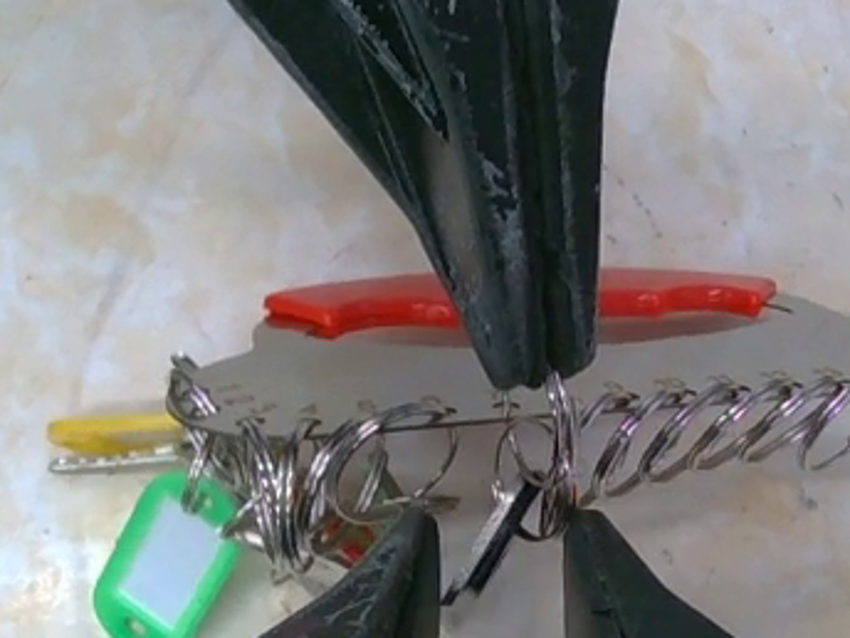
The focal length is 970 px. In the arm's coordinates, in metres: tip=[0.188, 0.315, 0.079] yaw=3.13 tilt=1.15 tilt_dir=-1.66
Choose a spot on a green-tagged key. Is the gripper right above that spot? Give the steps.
Green-tagged key: at (171, 562)
Spot straight below the gripper: (455, 571)
Error right in the image ≈ -0.058 m
Error up in the image ≈ -0.001 m
Image right, in the arm's axes = (cos(yaw), sin(yaw)) = (cos(3.13), sin(3.13)) = (-1.000, 0.012)
Image up, in the arm's axes = (-sin(yaw), cos(yaw)) = (-0.012, -1.000)
Move = error right × image right + error up × image up = -0.058 × (-1.000, 0.012) + (-0.001) × (-0.012, -1.000) = (0.058, 0.000) m
Goal = tip + move = (0.188, 0.315) + (0.058, 0.000) = (0.246, 0.315) m
Distance to move = √(0.058² + 0.000²) = 0.058 m
Lined up (within 0.02 m)? 0.058 ≥ 0.02, so no
